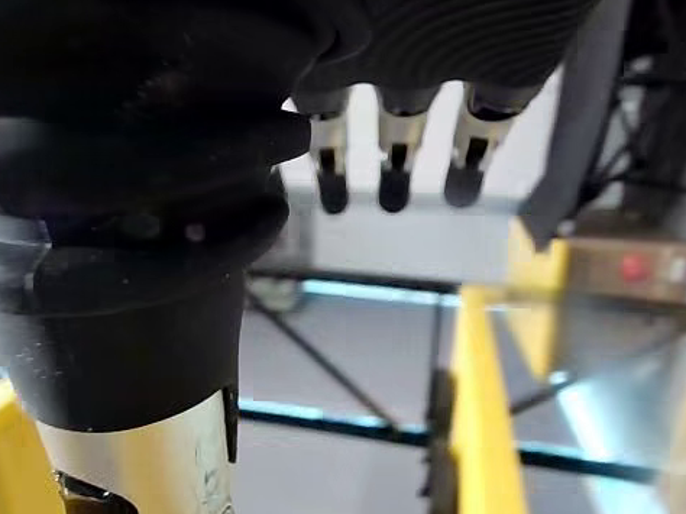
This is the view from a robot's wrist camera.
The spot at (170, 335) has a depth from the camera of 2.7 in.
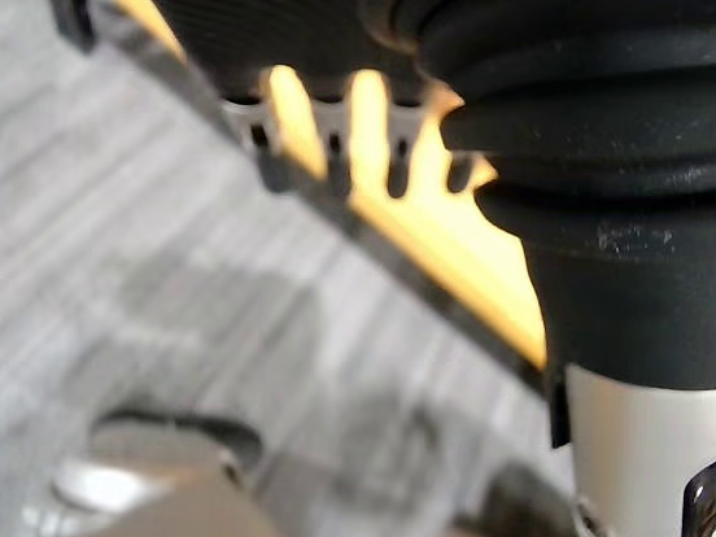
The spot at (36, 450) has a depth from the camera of 16.7 in.
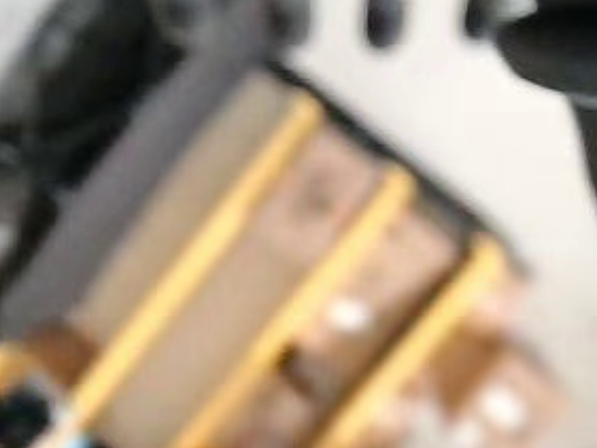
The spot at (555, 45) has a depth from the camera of 2.5 in.
